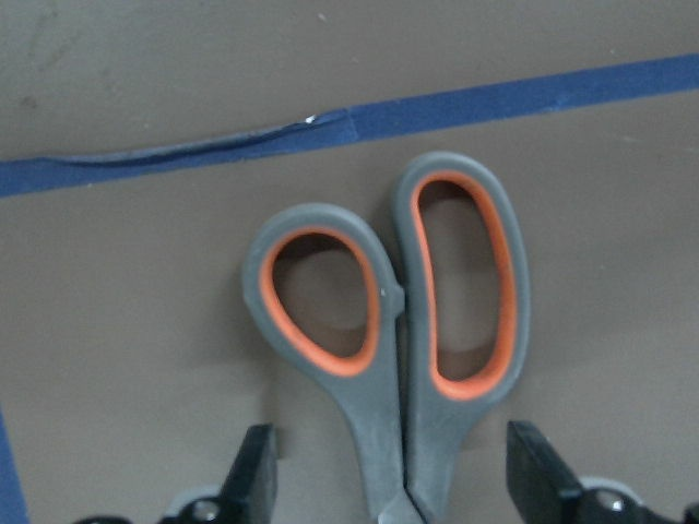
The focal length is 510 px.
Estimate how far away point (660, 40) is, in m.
0.14
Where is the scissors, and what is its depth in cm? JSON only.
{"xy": [406, 480], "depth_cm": 14.7}
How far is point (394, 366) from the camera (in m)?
0.14
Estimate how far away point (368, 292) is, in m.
0.14
